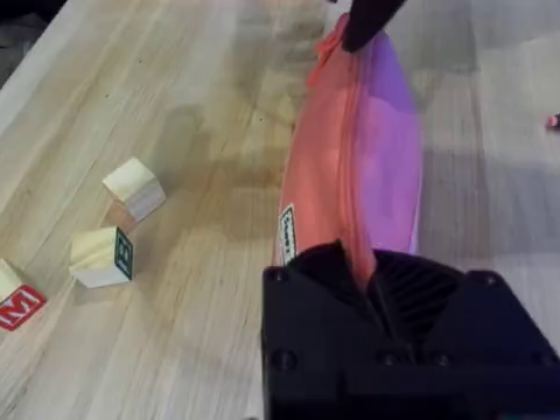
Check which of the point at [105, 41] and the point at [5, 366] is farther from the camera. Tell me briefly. Probably the point at [105, 41].
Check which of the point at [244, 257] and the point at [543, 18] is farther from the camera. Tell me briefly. Probably the point at [543, 18].
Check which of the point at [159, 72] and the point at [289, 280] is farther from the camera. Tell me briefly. Probably the point at [159, 72].
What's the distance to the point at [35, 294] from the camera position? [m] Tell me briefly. 0.272 metres or so.
